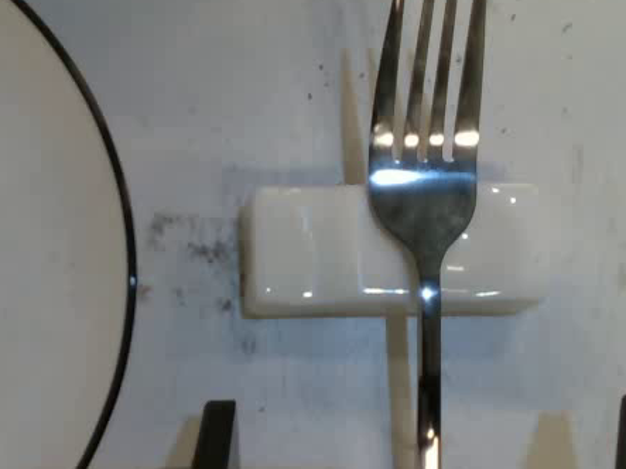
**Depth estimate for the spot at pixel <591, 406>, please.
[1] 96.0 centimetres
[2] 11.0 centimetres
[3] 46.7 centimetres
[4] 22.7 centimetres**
[4] 22.7 centimetres

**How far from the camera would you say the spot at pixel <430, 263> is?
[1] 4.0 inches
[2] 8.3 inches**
[2] 8.3 inches

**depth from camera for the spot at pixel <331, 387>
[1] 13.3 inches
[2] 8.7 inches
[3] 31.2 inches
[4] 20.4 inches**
[2] 8.7 inches

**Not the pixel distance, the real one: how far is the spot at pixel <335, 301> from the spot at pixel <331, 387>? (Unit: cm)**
2.5 centimetres

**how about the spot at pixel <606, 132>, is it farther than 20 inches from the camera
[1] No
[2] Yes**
[1] No

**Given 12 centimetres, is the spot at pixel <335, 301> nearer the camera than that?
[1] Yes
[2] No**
[2] No

